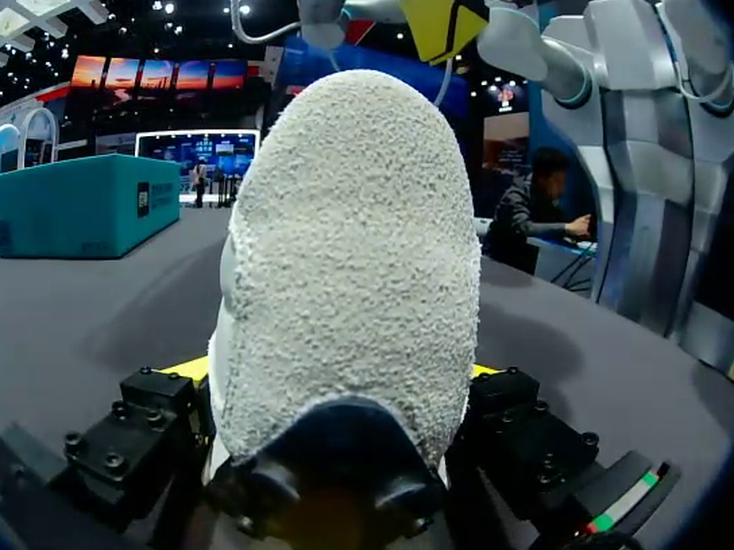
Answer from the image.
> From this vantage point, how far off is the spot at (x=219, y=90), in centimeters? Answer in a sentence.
The range from the camera to the spot at (x=219, y=90) is 402.8 cm.
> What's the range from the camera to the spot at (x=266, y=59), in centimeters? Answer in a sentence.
Measured from the camera, the spot at (x=266, y=59) is 406.4 cm away.
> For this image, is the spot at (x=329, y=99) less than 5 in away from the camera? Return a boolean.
true
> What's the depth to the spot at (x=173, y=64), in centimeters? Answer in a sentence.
From the lens, the spot at (x=173, y=64) is about 341.5 cm away.
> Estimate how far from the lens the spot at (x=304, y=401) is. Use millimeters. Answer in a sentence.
The range from the camera to the spot at (x=304, y=401) is 53 mm.
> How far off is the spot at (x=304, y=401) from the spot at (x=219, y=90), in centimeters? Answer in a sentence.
In the real scene, the spot at (x=219, y=90) and the spot at (x=304, y=401) are separated by 594.6 cm, point to point.
